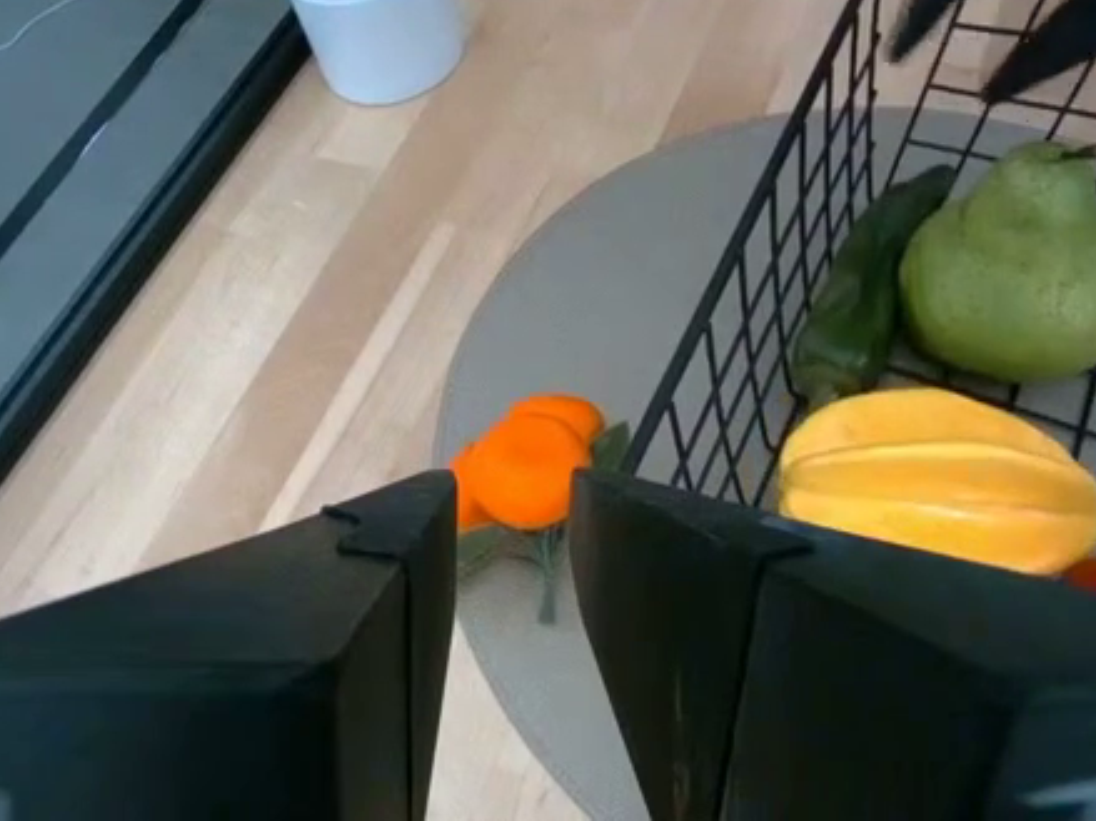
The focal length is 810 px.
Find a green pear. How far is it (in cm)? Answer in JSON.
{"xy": [1019, 263], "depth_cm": 28.8}
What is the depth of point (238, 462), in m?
0.39
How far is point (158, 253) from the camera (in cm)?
46.6
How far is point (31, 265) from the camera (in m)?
1.68
